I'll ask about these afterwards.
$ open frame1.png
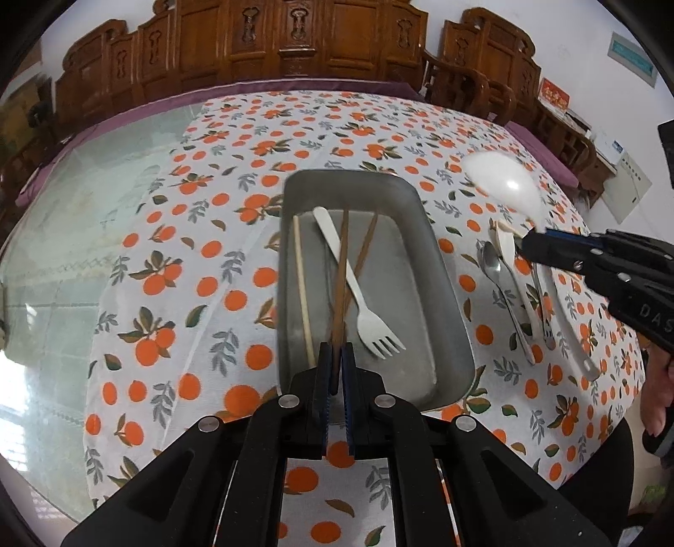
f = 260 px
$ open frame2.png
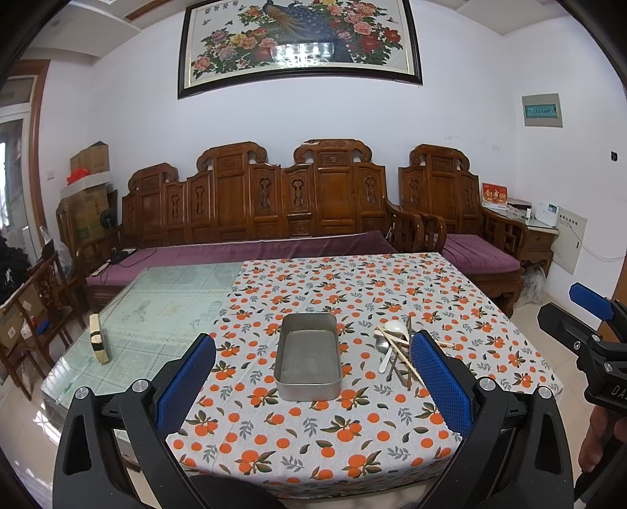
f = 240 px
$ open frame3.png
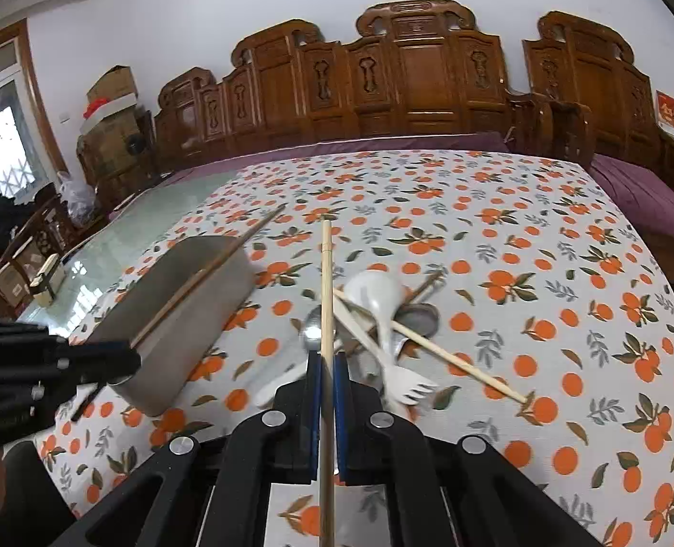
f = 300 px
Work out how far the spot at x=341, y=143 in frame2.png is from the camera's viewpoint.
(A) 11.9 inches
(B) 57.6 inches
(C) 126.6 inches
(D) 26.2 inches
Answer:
B
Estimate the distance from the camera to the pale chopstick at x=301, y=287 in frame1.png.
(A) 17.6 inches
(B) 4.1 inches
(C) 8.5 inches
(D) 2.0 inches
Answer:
C
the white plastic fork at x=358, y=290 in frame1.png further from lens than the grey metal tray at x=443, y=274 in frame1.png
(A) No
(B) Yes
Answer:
B
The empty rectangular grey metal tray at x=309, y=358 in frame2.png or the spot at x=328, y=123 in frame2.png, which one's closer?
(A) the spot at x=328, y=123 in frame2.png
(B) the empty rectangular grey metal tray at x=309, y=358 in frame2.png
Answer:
B
